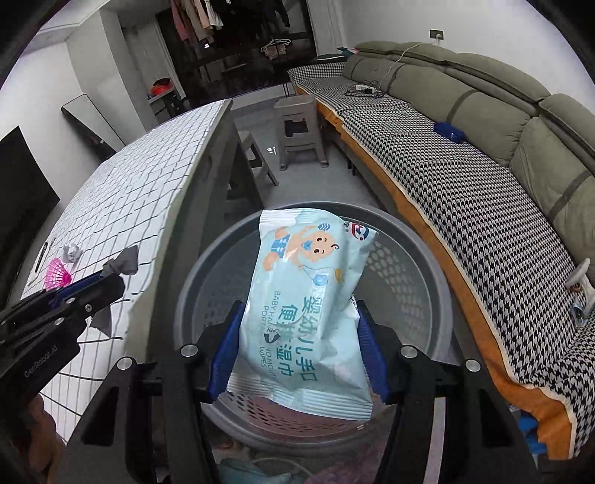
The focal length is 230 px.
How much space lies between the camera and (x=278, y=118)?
1379 mm

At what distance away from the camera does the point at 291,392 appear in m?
0.089

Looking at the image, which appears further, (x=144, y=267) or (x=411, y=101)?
(x=411, y=101)

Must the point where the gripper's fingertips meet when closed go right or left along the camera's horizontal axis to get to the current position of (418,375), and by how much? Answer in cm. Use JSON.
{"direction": "right", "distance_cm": 3.8}

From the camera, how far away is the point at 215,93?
110.97 inches

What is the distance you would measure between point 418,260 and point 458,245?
444 millimetres

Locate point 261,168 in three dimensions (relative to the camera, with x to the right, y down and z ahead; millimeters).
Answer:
(-234, -542, 1364)

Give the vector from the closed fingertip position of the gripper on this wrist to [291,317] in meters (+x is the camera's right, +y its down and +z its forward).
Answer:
(-0.004, -0.011, -0.038)

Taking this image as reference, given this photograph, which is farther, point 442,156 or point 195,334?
point 442,156

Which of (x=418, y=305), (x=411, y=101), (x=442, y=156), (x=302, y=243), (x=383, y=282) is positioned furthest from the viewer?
(x=411, y=101)

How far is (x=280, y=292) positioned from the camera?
0.098 meters

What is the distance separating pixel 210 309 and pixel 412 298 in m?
0.227

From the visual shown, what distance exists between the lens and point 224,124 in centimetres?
61.4

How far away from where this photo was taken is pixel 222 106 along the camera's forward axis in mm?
691

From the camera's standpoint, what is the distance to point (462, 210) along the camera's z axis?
54.0 centimetres

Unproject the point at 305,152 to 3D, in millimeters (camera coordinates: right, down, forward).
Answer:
(60, -851, 1775)

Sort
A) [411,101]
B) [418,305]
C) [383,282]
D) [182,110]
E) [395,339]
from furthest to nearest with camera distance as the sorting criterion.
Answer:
[182,110], [411,101], [383,282], [418,305], [395,339]

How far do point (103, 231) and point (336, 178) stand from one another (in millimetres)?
1409

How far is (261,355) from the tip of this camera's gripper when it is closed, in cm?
4.4

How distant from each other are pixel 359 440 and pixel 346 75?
111.96 inches

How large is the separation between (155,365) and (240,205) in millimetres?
1244

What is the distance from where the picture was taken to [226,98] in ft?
9.625

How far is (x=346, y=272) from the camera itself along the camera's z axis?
107 millimetres

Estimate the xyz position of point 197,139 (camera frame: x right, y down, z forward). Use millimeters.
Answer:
(-247, -280, 468)

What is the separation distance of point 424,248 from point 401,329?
10.6 centimetres

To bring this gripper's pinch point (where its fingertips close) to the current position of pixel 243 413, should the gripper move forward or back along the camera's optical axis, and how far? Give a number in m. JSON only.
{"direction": "forward", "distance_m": 0.034}

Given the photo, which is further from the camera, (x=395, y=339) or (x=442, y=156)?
(x=442, y=156)
